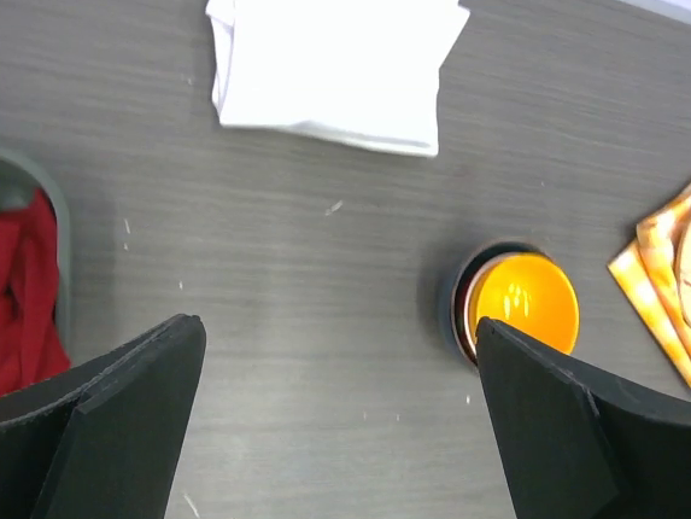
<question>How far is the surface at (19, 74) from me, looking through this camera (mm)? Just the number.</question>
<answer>395</answer>
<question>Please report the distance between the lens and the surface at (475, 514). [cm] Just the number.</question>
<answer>47.5</answer>
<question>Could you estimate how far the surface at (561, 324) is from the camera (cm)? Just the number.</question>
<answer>43.9</answer>
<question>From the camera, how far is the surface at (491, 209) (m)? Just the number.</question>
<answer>0.521</answer>
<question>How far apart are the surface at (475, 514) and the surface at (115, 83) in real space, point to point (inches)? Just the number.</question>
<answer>21.1</answer>
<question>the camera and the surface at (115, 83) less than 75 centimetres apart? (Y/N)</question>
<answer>Y</answer>
